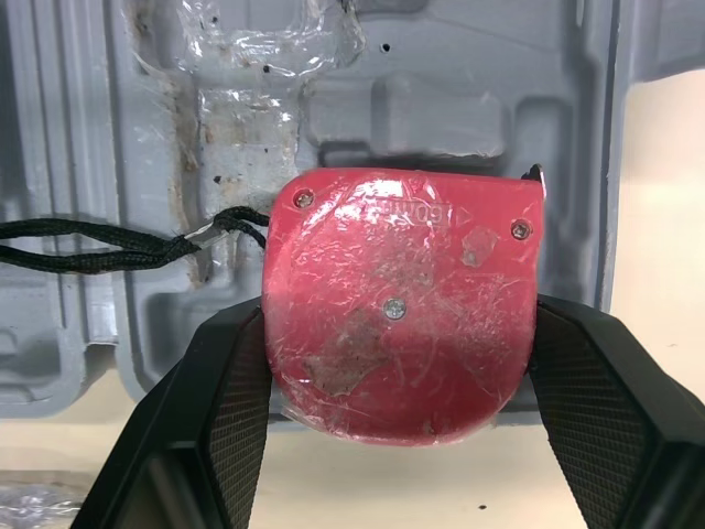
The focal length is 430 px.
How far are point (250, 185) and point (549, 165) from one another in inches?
2.97

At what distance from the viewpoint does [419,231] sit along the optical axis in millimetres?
88

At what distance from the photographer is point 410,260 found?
88 mm

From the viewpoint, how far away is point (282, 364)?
0.088 m

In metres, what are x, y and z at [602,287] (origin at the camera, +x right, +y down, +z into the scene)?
(0.063, 0.006, 0.109)

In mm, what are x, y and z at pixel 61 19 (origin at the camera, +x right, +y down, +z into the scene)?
(-69, -57, 101)

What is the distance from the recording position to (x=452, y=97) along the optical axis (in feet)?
0.350

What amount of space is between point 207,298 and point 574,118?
0.339 feet

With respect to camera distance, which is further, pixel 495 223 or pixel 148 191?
pixel 148 191

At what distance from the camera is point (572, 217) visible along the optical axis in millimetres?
105

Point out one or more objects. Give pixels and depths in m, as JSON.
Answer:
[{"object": "red tape measure", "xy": [401, 302], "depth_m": 0.087}]

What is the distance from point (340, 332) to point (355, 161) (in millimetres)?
46

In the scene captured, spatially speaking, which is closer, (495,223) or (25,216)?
(495,223)

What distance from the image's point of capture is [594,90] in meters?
0.102

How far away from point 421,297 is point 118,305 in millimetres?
81

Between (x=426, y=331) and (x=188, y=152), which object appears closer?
(x=426, y=331)

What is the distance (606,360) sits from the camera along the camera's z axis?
0.067m

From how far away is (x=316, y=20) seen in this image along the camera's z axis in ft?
0.354
